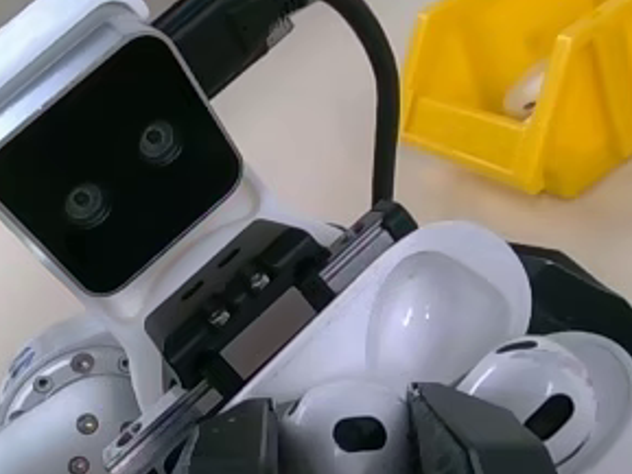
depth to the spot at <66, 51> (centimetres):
16.1
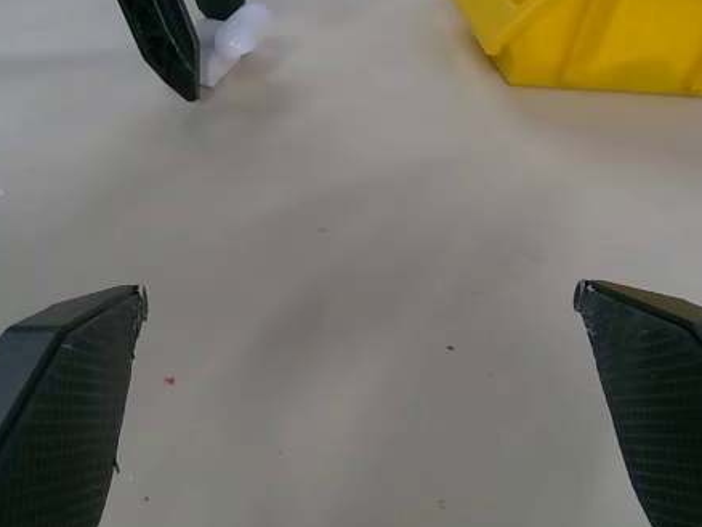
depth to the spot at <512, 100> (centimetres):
36.4
